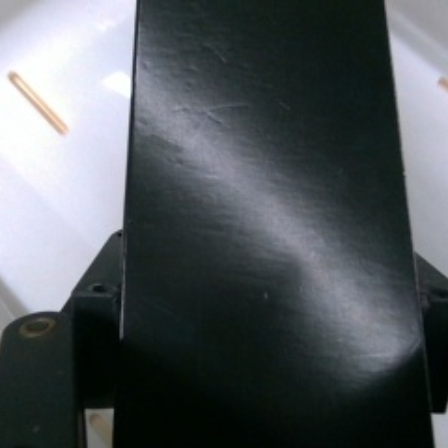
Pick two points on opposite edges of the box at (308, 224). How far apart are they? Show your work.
Physical size ≈ 5.1 cm
Edges: (124, 224), (409, 224)
Apparent size = 409 - 124 = 285 px
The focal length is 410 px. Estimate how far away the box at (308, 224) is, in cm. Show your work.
Distance = focal length · physical size / apparent size = 410 · 5.1 / 285 = 7.3 cm
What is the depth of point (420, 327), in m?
0.068
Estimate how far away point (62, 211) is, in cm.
14.4
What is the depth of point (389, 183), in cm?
7.3
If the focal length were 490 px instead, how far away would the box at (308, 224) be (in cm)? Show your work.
Distance = focal length · physical size / apparent size = 490 · 5.1 / 285 = 8.8 cm
